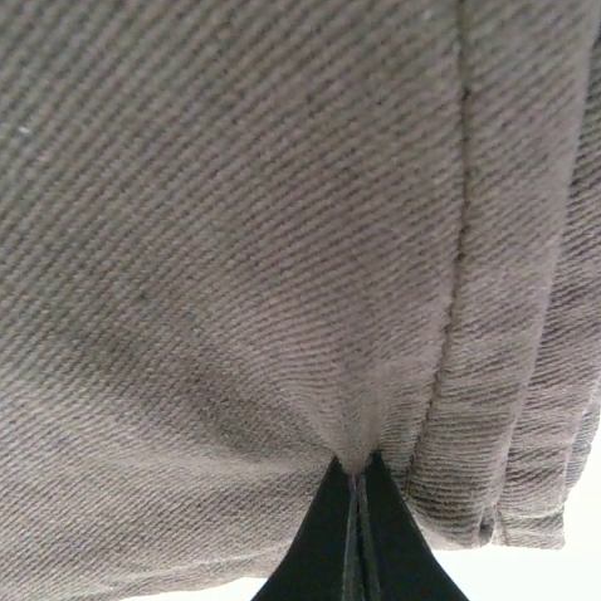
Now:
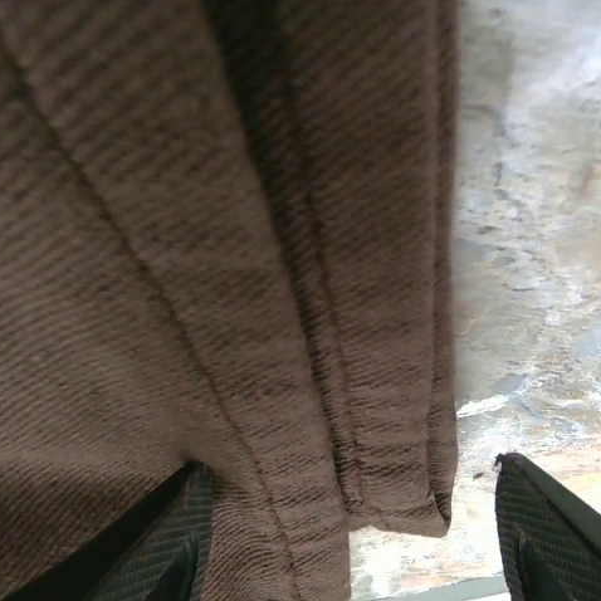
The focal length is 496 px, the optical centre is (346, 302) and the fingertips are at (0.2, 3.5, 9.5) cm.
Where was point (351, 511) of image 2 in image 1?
[482, 525]
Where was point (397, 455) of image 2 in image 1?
[545, 459]
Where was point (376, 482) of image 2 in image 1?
[520, 488]
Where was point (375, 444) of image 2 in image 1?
[525, 448]
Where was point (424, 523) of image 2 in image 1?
[548, 535]
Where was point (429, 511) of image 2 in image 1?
[556, 520]
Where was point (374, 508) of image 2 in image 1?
[501, 520]
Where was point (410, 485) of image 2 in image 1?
[552, 490]
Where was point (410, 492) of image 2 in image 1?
[550, 497]
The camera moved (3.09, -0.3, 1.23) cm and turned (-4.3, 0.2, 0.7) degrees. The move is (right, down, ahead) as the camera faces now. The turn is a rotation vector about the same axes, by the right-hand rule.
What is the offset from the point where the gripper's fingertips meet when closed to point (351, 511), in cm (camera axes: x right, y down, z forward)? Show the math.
Same point in image 1: (482, 525)
Lens distortion: small
With the camera's turn undone = (482, 525) rotated by (4.3, -0.2, -0.7) degrees = (479, 480)
Shift in x = 479 − 351 = 128 px
Pixels from centre = 479 − 346 = 133 px
Depth = (focal length × move right − pixels from centre × move ahead) ÷ shift = (496 × 3.09 − 133 × 1.23) ÷ 128 = (1532.64 − 163.59) ÷ 128 = 1369.05 ÷ 128 = 10.7 cm
Right of the camera = (x − centre x) × depth ÷ focal length = (351 − 346) × 10.7 ÷ 496 = 0.1 cm
Down from the camera = (y − centre y) × depth ÷ focal length = (511 − 302) × 10.7 ÷ 496 = 4.5 cm
From the fingertips = (right, down, depth) − fingertips = (0.1, 4.5, 10.7) − (0.2, 3.5, 9.5) = (-0.1, 1.0, 1.2) cm
If I closed now, would that point be between the fingertips? maybe
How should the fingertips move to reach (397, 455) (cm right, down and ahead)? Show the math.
Same point in image 1: (545, 459)
Lens distortion: small
With the camera's turn undone = (545, 459) rotated by (4.3, -0.2, -0.7) degrees = (541, 416)
Shift in x = 541 − 397 = 144 px
Pixels from centre = 541 − 346 = 195 px
Depth = (focal length × move right − pixels from centre × move ahead) ÷ shift = (496 × 3.09 − 195 × 1.23) ÷ 144 = (1532.64 − 239.85) ÷ 144 = 1292.79 ÷ 144 = 9.0 cm
Right of the camera = (x − centre x) × depth ÷ focal length = (397 − 346) × 9.0 ÷ 496 = 0.9 cm
Down from the camera = (y − centre y) × depth ÷ focal length = (455 − 302) × 9.0 ÷ 496 = 2.8 cm
From the fingertips = (right, down, depth) − fingertips = (0.9, 2.8, 9.0) − (0.2, 3.5, 9.5) = (0.7, -0.7, -0.5) cm
If I closed now, would that point be between the fingertips? yes
